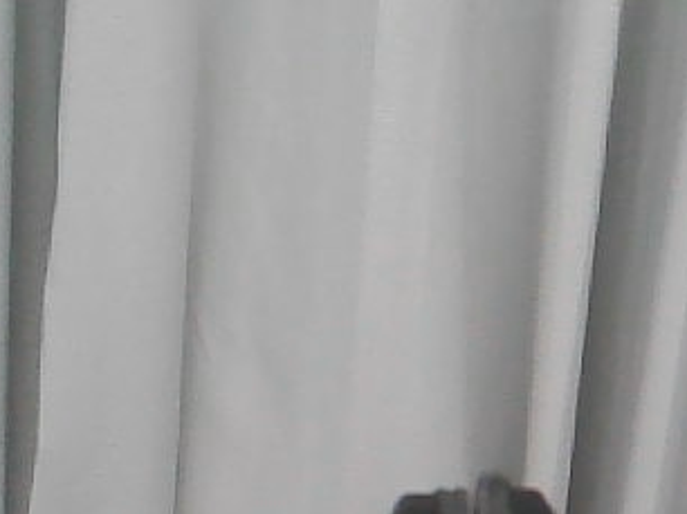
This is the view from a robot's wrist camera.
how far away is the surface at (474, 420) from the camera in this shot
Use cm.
68.1 centimeters.
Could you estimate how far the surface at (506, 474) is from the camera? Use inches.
27.3 inches.
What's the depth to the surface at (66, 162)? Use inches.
25.4 inches.
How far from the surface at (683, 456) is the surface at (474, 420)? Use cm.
14.0 centimeters.
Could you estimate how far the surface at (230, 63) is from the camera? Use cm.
68.2 centimeters.
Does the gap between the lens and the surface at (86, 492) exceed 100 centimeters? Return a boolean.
False
